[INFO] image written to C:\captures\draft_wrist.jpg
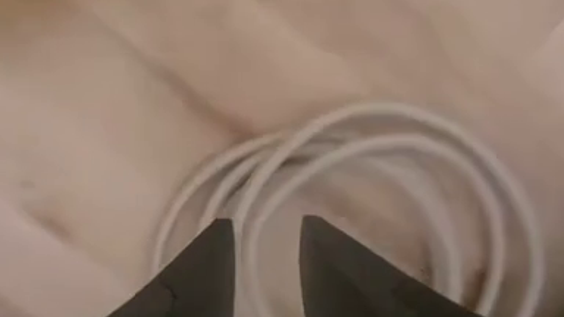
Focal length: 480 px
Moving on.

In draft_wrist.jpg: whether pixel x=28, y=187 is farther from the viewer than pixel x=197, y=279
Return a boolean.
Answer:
True
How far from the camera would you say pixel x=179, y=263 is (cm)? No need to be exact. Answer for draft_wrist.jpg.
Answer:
8
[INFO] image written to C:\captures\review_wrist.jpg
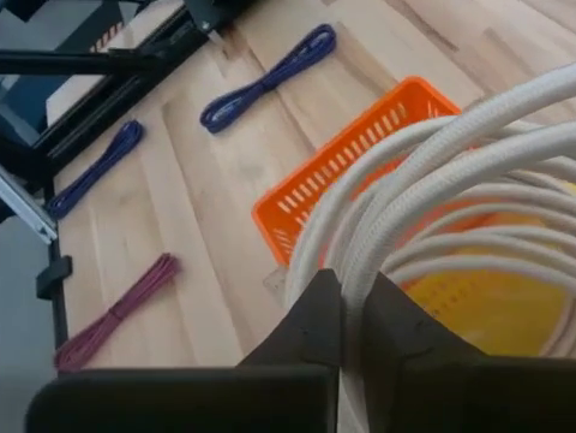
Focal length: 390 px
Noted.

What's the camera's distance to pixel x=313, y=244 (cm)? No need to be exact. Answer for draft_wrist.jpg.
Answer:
9
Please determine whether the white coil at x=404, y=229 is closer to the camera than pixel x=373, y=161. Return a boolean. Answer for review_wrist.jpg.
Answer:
True
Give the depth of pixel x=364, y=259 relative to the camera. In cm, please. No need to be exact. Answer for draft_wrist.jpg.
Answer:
9
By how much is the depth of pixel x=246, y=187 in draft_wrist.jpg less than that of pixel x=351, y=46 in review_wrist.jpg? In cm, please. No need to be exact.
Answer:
17
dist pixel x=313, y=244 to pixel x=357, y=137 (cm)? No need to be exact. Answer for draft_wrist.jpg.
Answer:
12
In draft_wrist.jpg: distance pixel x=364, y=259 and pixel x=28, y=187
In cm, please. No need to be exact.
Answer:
18
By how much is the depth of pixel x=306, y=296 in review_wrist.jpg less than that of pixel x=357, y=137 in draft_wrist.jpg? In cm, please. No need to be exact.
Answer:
13
